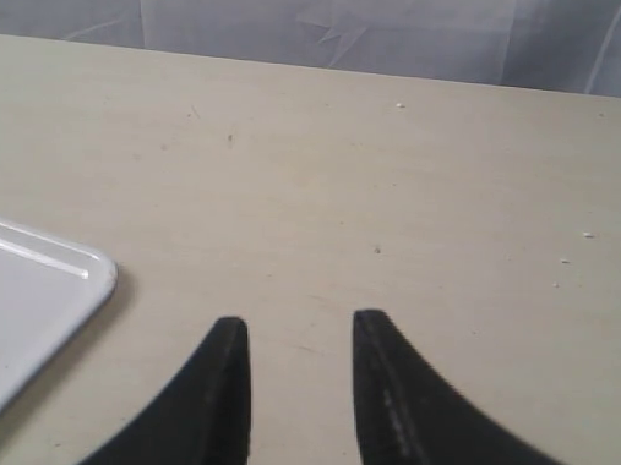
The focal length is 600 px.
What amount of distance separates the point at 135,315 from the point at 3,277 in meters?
0.088

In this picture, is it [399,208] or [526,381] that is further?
[399,208]

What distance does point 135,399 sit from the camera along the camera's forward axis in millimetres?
311

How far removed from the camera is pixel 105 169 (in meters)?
0.489

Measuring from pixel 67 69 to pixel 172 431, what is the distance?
66.2 cm

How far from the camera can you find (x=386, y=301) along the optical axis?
38.8cm

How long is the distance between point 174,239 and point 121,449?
355mm

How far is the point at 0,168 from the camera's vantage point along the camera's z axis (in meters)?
0.478

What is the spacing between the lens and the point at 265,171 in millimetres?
508

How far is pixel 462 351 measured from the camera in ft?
1.179

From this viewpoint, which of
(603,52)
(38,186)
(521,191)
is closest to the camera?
(38,186)

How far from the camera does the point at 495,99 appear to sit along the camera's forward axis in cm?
68.5

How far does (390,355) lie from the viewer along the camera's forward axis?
0.098m

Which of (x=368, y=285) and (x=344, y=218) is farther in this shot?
(x=344, y=218)

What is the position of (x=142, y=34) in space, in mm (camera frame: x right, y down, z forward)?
(-249, -293, 877)

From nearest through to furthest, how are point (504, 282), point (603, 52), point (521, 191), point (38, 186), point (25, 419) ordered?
point (25, 419), point (504, 282), point (38, 186), point (521, 191), point (603, 52)

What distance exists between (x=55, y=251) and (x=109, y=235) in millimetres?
44

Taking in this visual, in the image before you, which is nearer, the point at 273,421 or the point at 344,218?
the point at 273,421

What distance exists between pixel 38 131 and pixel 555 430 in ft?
1.527

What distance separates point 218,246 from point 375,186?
0.507 feet

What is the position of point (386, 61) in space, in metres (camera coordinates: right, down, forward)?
(0.107, -0.242, 0.845)

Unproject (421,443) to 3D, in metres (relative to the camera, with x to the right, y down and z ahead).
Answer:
(0.013, 0.025, 0.074)

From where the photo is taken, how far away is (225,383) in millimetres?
91
